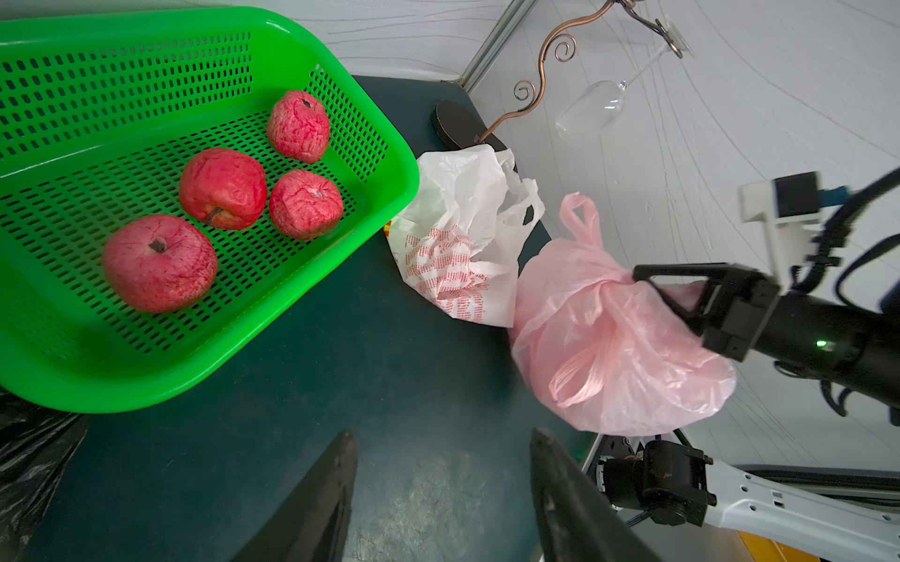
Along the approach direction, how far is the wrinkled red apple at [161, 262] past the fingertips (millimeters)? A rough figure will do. Roughly 154 millimetres ahead of the tips.
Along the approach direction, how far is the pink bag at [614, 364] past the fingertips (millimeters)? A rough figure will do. Roughly 175 millimetres ahead of the tips.
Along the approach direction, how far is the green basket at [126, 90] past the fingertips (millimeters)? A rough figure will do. Roughly 265 millimetres ahead of the tips.
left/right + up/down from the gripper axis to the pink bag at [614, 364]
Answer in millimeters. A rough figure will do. You'd move 166 millimetres to the right and 127 millimetres down.
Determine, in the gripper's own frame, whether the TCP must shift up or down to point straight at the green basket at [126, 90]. Shift up.
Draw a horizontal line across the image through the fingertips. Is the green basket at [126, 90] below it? No.
